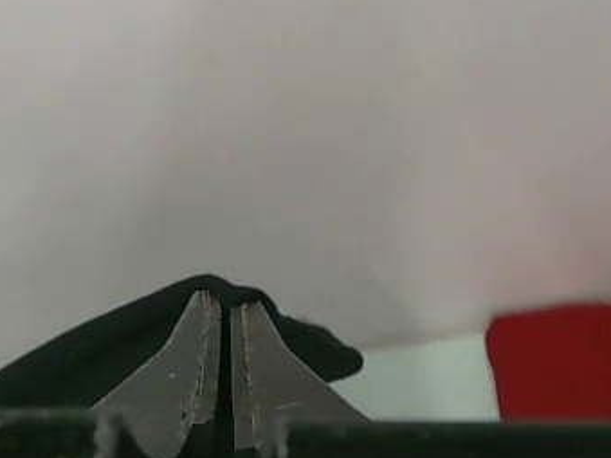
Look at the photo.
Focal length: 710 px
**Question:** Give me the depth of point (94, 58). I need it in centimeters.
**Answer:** Somewhere near 46.3 cm.

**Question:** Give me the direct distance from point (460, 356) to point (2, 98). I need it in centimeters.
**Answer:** Around 48.0 cm, point to point.

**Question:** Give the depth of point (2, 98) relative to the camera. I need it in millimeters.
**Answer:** Depth: 489 mm.

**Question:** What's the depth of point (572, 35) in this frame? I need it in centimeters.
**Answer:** Roughly 45.7 cm from the viewpoint.

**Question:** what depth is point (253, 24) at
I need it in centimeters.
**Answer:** The camera is 44.5 cm from point (253, 24).

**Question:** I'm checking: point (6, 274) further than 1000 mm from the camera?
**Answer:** No.

